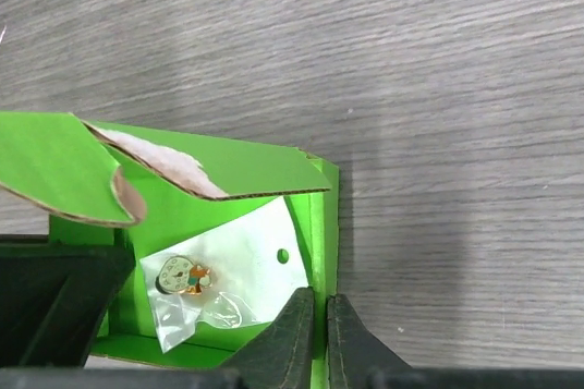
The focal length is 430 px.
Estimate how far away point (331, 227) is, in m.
0.144
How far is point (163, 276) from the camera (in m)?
0.176
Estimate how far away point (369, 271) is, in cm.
15.7
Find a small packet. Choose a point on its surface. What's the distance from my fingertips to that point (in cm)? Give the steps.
Where the fingertips would meet: pixel (319, 302), depth ≈ 14.9 cm
Small packet: pixel (232, 276), depth ≈ 17.2 cm
Ahead = object depth - fingertip depth = 17.2 - 14.9 = 2.3 cm
Right of the fingertips ≈ -3.5 cm
Down from the fingertips ≈ -0.8 cm
Total distance = √(ahead² + right² + down²) = √(2.3² + (-3.5)² + (-0.8)²) = 4.3 cm
